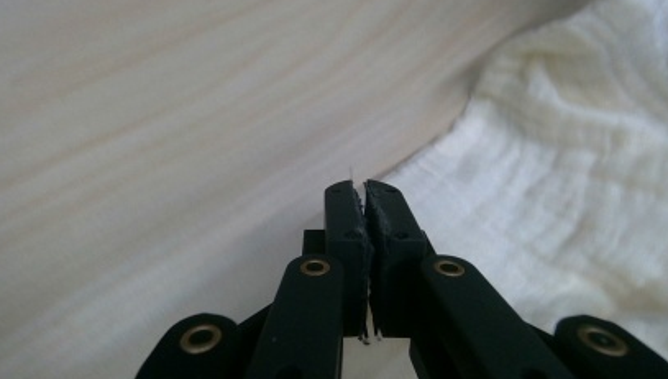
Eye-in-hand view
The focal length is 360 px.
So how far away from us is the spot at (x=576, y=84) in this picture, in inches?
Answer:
Roughly 7.6 in.
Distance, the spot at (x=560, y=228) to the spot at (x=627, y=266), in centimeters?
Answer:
That's roughly 2.9 cm.
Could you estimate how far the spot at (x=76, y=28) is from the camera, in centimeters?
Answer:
The camera is 17.7 cm from the spot at (x=76, y=28).
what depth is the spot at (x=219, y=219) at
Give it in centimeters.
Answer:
Depth: 13.9 cm.
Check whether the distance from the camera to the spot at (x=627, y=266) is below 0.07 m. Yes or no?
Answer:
No
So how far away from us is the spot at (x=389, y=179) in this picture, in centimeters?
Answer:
About 15.4 cm.
